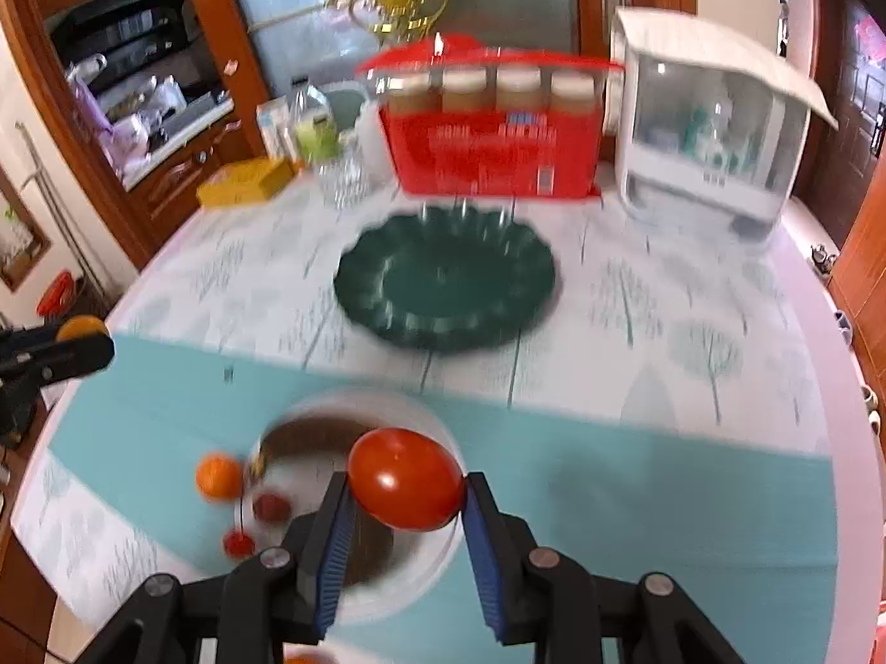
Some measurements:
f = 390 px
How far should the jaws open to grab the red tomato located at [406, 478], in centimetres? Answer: Maybe 3.5 cm.
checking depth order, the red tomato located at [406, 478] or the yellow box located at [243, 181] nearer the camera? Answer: The red tomato, by the look of it.
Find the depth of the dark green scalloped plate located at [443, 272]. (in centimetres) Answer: That's 42.7 cm.
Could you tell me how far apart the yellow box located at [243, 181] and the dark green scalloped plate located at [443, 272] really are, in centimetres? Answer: approx 45.6 cm
